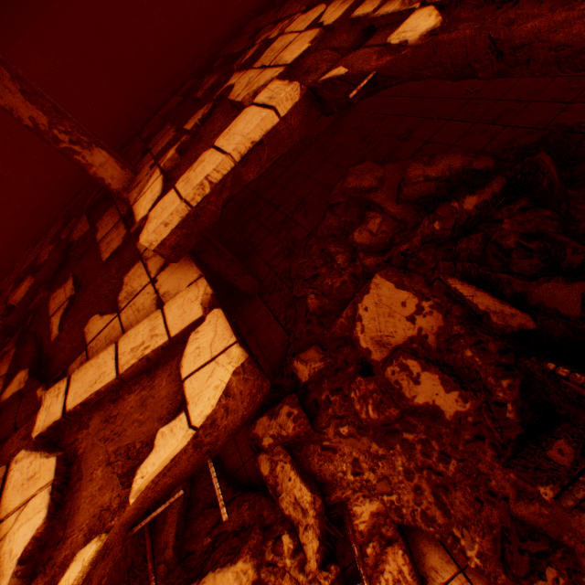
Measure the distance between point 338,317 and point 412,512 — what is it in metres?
2.25

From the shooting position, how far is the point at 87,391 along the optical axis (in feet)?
8.70

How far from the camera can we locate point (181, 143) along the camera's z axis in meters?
3.64

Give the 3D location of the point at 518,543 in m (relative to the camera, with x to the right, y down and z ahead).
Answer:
(1.78, 1.97, 2.30)

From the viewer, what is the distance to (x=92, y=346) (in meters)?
3.42

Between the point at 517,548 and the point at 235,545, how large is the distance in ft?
8.48

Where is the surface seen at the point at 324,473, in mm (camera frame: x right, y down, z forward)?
(363, 2078, 3367)

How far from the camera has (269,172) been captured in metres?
8.68

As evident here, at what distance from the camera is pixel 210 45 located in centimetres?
694

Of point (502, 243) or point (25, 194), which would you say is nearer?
point (502, 243)

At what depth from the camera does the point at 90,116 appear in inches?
365

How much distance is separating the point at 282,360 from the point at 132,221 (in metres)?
3.15

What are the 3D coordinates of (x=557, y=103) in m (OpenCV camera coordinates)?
(4.09, -2.92, 4.52)

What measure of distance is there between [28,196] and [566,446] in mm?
13692

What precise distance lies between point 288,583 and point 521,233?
420 cm

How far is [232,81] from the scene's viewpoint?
151 inches

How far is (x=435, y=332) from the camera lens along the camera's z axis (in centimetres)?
304

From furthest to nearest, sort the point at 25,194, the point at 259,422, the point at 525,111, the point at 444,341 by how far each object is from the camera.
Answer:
the point at 25,194, the point at 525,111, the point at 259,422, the point at 444,341

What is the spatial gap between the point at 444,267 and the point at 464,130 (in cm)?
378

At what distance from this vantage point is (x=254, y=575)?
2.90m

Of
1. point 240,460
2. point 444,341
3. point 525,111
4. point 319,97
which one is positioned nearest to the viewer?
point 319,97

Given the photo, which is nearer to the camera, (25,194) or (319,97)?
(319,97)

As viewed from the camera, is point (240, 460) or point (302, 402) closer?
point (302, 402)
